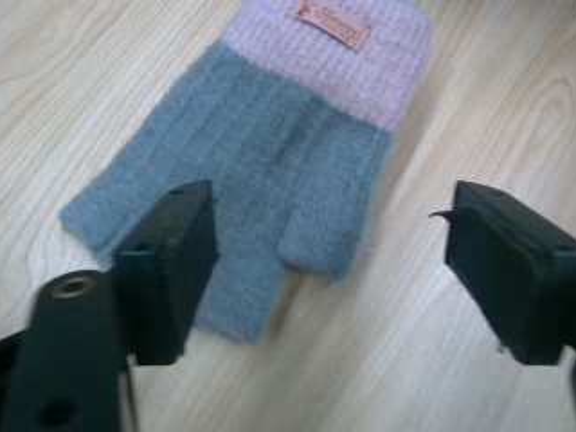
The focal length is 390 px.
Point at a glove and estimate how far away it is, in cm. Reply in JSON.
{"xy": [285, 153], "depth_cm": 15.5}
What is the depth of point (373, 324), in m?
0.161
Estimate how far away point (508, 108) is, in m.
0.191
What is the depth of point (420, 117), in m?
0.189
